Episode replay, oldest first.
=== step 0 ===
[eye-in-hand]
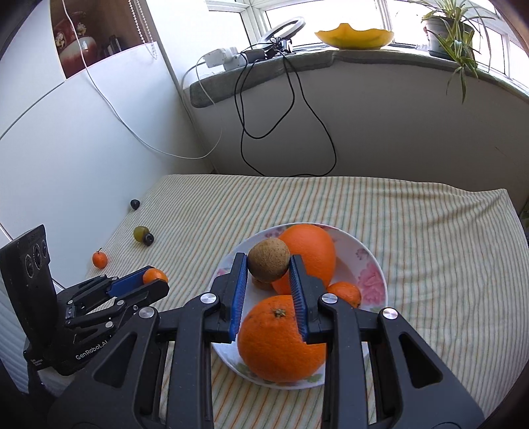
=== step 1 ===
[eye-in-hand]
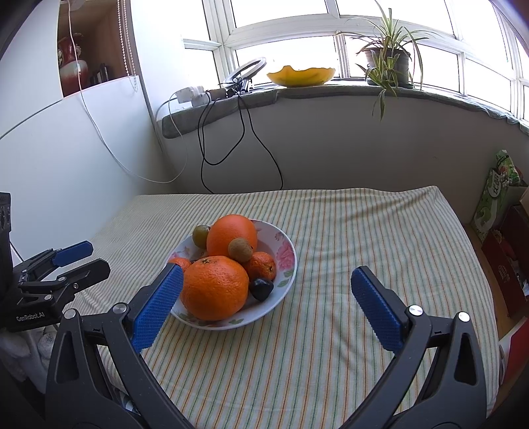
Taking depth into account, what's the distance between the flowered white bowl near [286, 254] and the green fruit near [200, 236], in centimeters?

Around 12.1 cm

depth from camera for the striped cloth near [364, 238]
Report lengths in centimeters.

Around 27.3 cm

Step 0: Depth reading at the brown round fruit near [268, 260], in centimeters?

Around 10.9 cm

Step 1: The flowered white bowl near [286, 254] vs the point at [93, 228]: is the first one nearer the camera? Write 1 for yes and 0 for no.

1

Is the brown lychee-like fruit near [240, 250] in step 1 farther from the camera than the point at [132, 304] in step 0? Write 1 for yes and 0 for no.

1

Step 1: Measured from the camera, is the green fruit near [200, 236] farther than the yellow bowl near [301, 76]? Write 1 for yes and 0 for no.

0

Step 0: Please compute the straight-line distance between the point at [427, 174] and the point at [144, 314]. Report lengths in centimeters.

Around 59.4 cm

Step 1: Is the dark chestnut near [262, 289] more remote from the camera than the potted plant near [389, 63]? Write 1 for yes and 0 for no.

0

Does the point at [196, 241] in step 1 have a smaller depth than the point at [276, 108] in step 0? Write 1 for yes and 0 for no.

1

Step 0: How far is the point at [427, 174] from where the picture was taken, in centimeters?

Around 40.2 cm

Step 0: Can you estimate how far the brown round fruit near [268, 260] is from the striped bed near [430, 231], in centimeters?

Around 23.3 cm

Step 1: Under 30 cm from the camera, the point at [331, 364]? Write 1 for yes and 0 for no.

1

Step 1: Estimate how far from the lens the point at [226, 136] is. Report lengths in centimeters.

Around 56.5 cm

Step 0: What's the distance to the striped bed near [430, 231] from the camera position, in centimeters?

Around 20.2 cm

